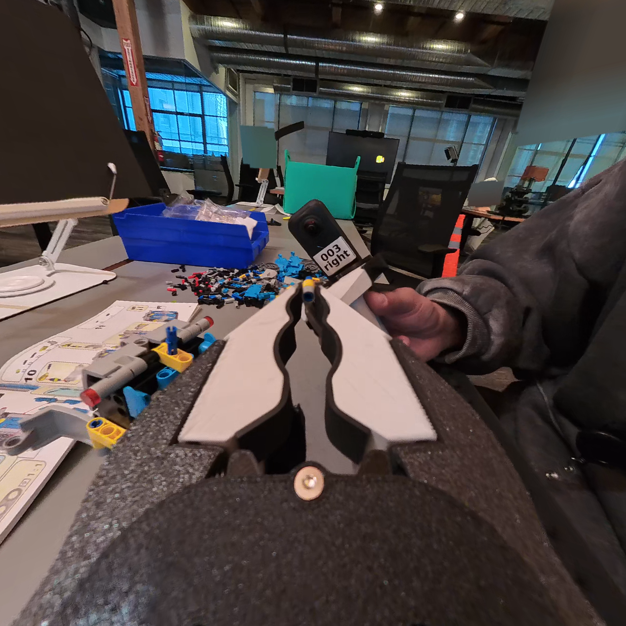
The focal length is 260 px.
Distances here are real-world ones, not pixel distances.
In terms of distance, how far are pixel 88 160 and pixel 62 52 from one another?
173 mm

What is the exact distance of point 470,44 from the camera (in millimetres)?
3986

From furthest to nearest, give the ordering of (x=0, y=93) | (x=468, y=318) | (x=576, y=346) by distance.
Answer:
(x=0, y=93) > (x=576, y=346) > (x=468, y=318)

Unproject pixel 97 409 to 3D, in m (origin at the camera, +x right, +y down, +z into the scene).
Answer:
(-0.114, 0.051, 0.140)

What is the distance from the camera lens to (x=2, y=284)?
1.341ft

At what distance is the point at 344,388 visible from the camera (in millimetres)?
76

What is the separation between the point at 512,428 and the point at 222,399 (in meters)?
0.397

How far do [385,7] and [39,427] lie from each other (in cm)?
576.4

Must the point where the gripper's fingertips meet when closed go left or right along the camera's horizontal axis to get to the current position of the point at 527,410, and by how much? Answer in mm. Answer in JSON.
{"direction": "right", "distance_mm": 274}

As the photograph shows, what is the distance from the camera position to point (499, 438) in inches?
8.82

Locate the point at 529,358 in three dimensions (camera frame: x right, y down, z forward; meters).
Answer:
(0.278, 0.059, 0.338)

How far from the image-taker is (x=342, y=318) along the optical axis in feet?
0.351

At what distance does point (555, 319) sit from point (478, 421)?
35.1cm

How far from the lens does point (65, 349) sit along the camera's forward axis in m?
0.285

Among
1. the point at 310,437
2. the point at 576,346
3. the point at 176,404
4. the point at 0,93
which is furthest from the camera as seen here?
the point at 0,93

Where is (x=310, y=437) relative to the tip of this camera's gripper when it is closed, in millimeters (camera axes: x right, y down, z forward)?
(-2, 124, 79)

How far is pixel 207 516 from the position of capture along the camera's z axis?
0.047 meters

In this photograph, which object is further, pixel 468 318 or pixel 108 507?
pixel 468 318

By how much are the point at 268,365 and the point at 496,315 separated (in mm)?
318

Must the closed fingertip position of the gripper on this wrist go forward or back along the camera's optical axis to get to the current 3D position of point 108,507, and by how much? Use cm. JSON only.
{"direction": "back", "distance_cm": 10.1}

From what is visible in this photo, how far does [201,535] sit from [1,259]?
3357 mm

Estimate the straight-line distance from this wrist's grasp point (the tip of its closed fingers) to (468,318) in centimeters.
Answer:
21.9

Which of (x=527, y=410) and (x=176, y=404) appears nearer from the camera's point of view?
(x=176, y=404)

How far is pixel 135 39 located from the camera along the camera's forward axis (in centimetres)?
330.5

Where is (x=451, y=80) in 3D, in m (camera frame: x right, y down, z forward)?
(2.455, -4.141, 4.669)

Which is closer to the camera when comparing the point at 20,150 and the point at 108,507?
the point at 108,507

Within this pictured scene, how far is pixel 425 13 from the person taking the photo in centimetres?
365.3
